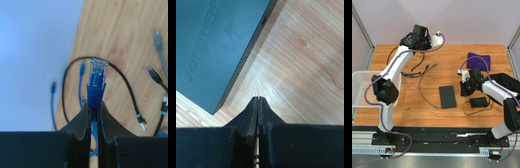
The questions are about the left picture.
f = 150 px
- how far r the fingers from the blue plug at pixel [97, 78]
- ~1.8 inches.
